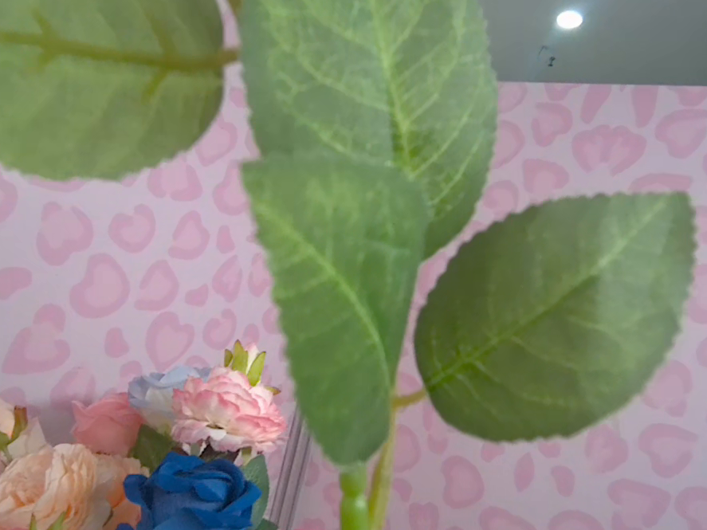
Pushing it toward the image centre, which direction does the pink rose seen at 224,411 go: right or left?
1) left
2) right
2)
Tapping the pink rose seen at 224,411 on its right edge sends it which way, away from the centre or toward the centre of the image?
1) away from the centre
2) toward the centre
1)
